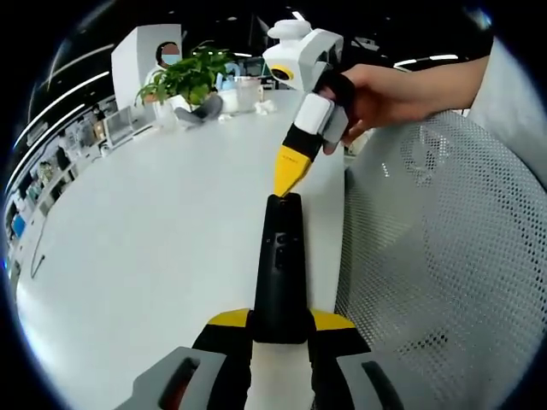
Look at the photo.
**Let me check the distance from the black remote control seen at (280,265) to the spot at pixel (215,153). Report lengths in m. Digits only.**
0.276

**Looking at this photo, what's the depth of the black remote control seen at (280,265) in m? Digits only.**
0.135

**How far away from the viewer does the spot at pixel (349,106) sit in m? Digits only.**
0.123

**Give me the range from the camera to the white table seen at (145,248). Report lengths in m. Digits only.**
0.163

